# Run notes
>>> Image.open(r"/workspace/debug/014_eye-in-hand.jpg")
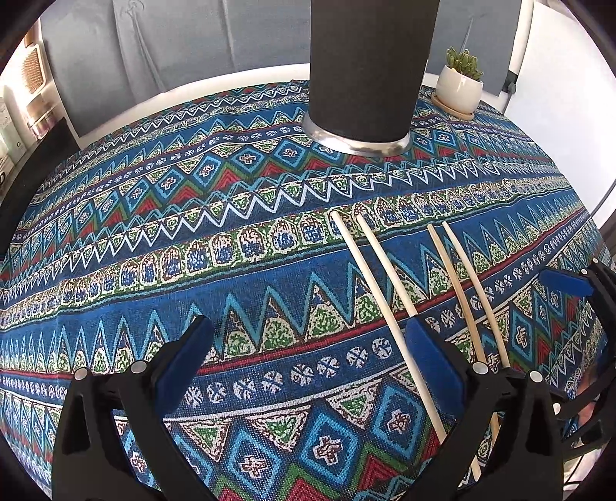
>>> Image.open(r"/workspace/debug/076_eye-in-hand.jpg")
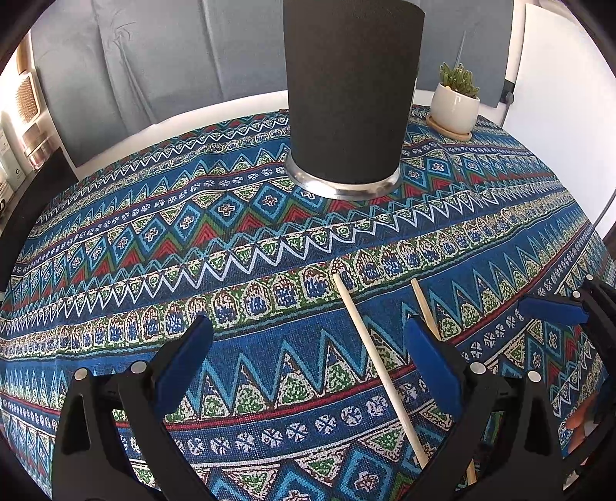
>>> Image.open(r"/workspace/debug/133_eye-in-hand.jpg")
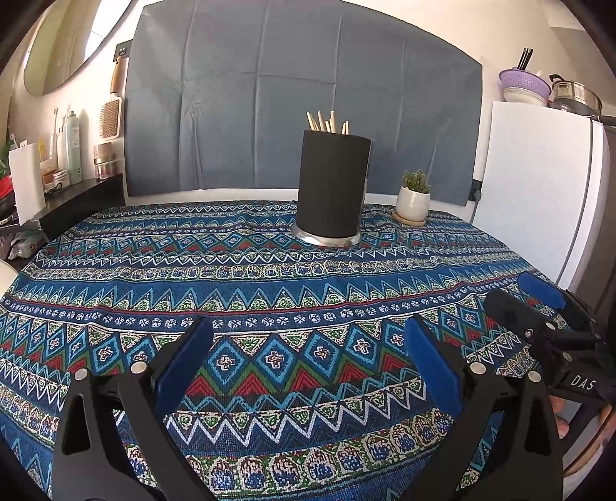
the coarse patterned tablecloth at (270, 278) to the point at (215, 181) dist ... 43.4cm.
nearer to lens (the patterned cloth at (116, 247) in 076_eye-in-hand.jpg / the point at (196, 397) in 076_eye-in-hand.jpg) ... The point at (196, 397) in 076_eye-in-hand.jpg.
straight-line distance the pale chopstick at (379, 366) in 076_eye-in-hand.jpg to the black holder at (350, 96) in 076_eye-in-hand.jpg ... 16.4cm.
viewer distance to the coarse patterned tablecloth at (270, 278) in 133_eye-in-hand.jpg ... 26.3cm.
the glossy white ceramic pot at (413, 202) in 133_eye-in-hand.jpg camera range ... 47.5cm.
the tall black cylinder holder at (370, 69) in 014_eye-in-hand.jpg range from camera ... 13.4cm.
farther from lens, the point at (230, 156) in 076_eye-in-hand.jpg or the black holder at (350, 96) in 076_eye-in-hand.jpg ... The point at (230, 156) in 076_eye-in-hand.jpg.
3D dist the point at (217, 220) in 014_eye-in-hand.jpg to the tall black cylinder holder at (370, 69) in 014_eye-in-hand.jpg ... 15.8cm.
